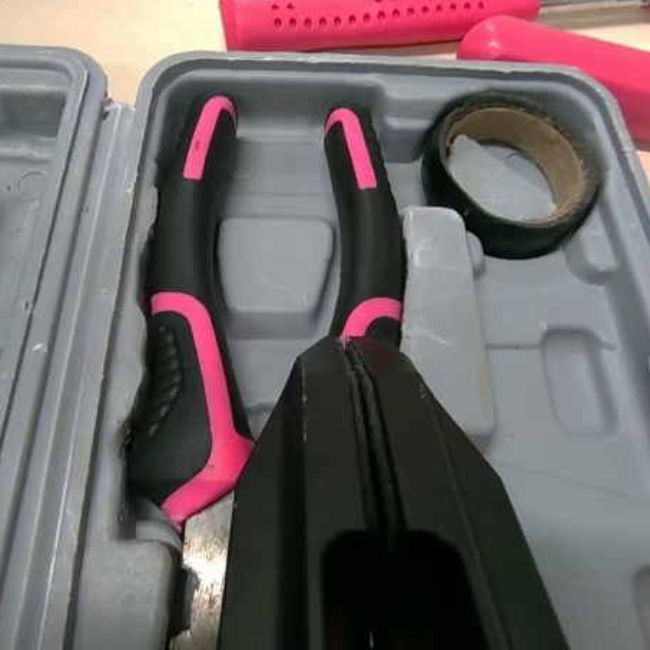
### camera to the pliers near (189, 435) distance pls
Use inches.
3.7

### How broad is the dark tape roll, in inches?
1.6

### Could you tell me how far apart the dark tape roll near (498, 119) and the pliers near (189, 435) really are, in inches?
4.2

